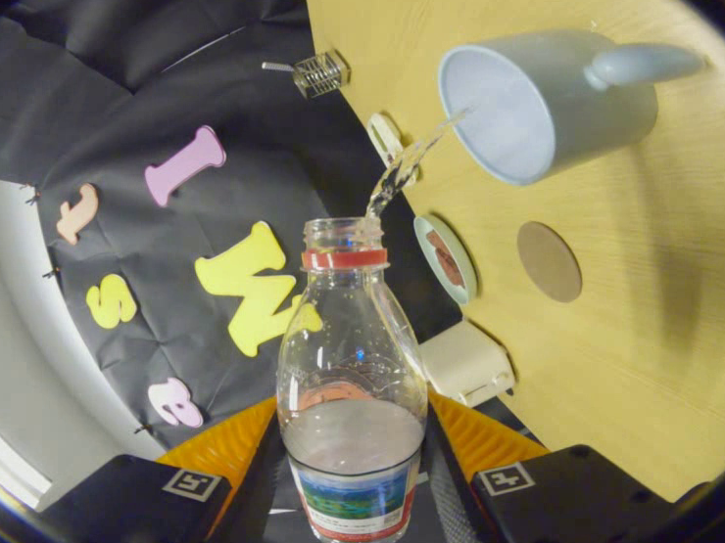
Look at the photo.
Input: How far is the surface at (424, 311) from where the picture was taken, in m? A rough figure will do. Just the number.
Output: 0.80
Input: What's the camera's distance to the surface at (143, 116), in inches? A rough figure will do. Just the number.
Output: 30
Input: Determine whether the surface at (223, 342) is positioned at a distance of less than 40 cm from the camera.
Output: No.
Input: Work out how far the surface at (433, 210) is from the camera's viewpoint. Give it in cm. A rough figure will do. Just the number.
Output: 62
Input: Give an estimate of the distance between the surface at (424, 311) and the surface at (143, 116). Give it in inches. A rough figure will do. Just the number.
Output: 45
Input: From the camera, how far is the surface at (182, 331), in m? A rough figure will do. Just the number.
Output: 0.89
